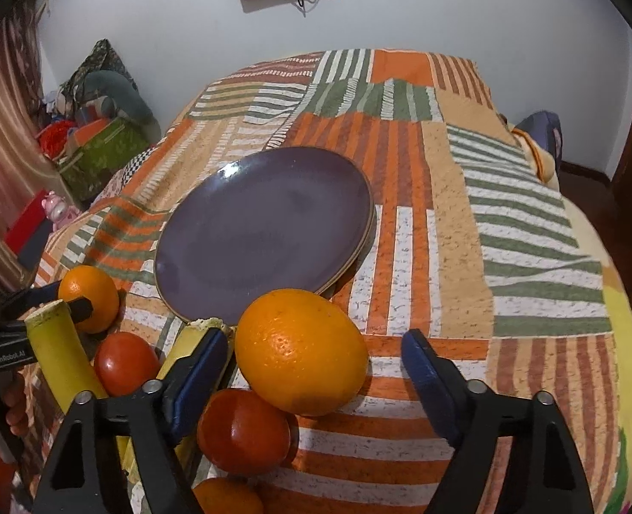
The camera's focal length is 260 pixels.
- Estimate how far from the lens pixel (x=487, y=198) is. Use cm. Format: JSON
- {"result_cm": 19.7}
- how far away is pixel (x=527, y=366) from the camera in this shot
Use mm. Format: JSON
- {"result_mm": 111}
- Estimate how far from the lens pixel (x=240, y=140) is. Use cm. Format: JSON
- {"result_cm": 34.5}
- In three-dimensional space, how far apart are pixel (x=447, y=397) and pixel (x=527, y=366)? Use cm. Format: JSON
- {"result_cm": 10.2}
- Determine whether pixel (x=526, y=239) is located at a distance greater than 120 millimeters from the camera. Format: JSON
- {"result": true}
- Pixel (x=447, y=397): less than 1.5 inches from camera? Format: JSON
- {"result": false}
